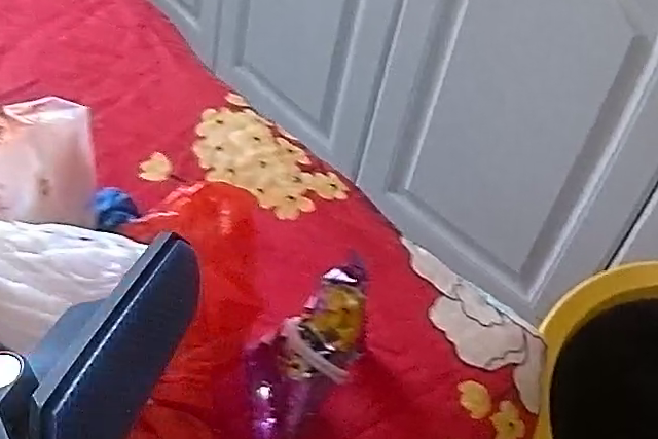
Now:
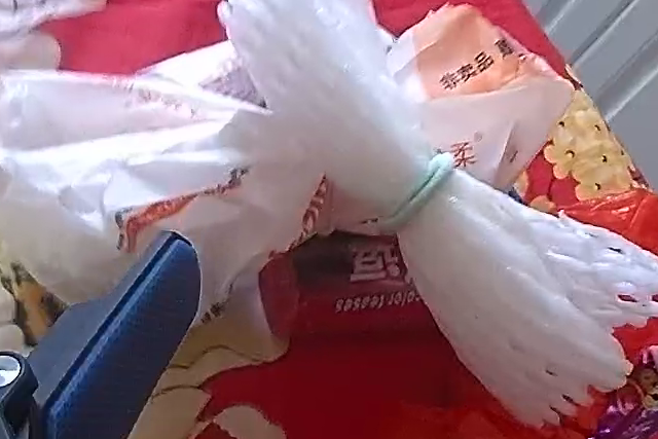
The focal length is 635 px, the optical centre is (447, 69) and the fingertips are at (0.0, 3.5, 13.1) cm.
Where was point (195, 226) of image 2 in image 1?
out of view
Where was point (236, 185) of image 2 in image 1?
out of view
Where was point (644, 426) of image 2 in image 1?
[301, 396]
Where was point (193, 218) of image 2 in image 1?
out of view
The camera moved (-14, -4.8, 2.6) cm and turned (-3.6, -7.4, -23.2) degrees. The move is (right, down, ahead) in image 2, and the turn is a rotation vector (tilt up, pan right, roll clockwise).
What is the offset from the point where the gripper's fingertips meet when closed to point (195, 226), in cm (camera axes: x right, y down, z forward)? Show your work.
Match in image 1: out of view, so can't triangulate
Depth by eye ~ 14.0 cm
Right of the camera ~ -6.0 cm
Down from the camera ~ 3.8 cm
From the fingertips = (right, down, depth) - fingertips = (-6.0, 3.8, 14.0) - (0.0, 3.5, 13.1) = (-6.0, 0.3, 0.9) cm
Would closing now pinch that exact spot? no
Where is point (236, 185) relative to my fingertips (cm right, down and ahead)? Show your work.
Match in image 1: out of view, so can't triangulate
Depth by eye ~ 14.1 cm
Right of the camera ~ -4.9 cm
Down from the camera ~ 2.7 cm
From the fingertips = (right, down, depth) - fingertips = (-4.9, 2.7, 14.1) - (0.0, 3.5, 13.1) = (-4.9, -0.8, 1.0) cm
Would closing now pinch that exact spot? maybe
